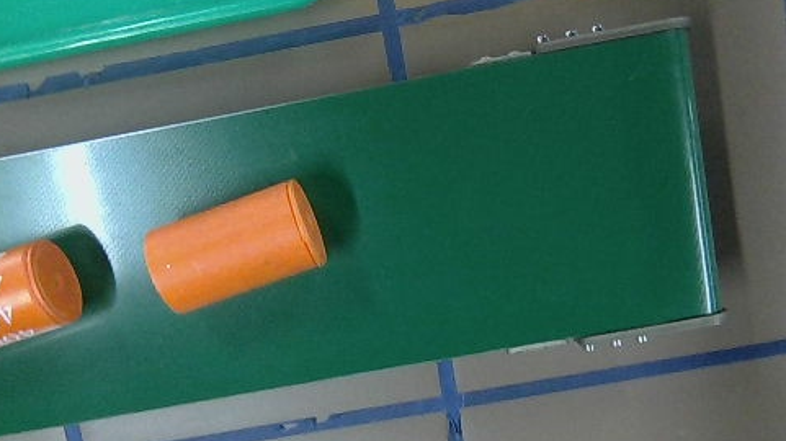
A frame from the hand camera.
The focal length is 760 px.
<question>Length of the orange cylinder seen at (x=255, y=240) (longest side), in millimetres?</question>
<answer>87 mm</answer>
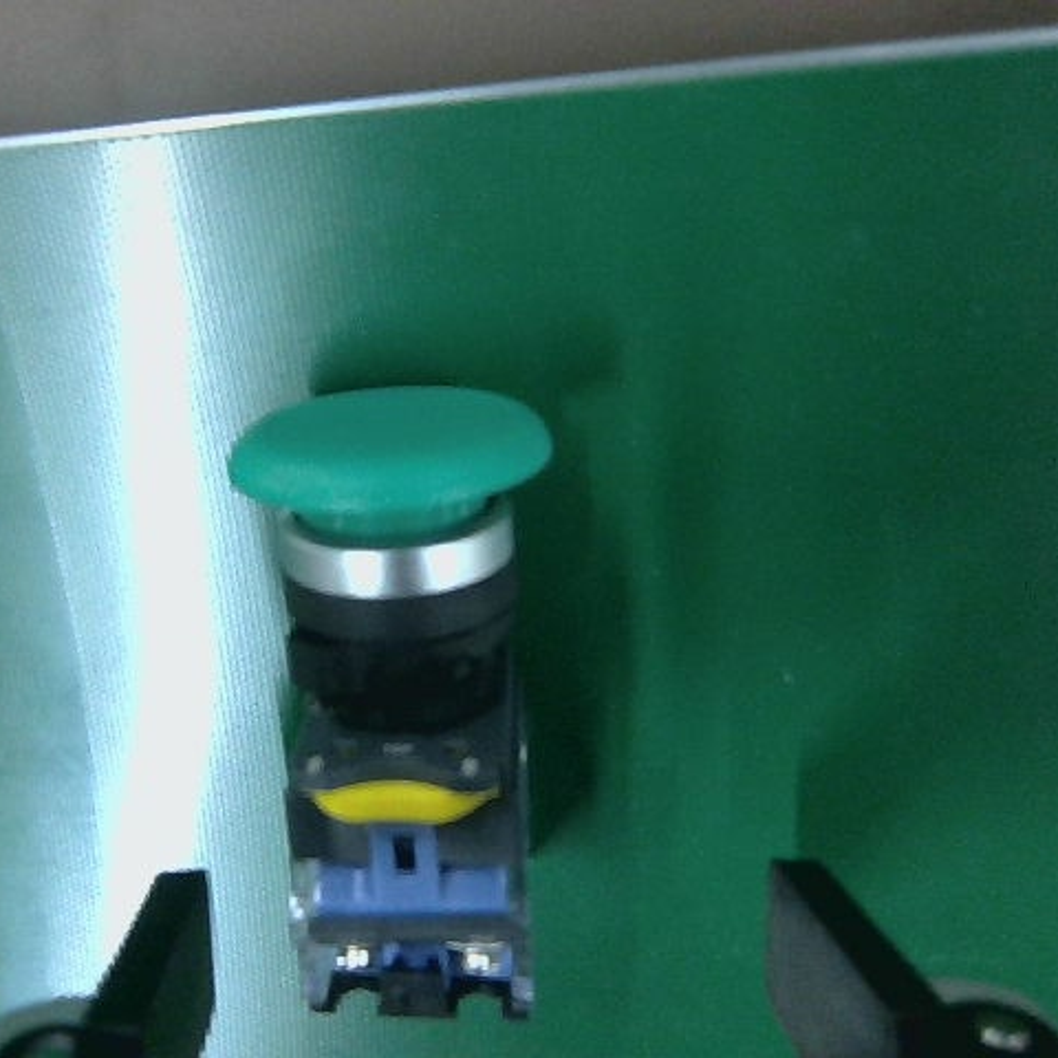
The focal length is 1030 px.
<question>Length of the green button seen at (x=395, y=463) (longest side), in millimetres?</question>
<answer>38 mm</answer>
